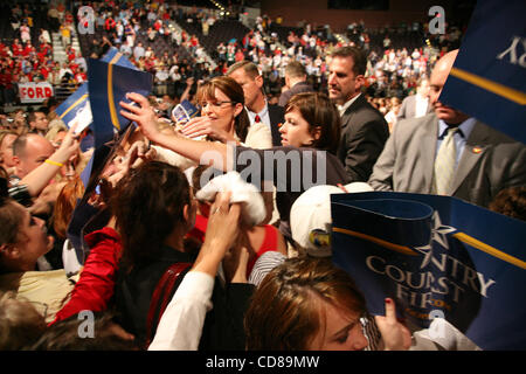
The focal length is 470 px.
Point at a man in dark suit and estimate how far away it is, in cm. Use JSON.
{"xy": [355, 113], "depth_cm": 215.2}
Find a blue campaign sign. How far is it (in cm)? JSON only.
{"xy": [103, 134], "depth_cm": 117.4}
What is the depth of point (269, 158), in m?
1.33
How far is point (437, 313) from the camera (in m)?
0.97
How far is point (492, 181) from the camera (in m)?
1.40
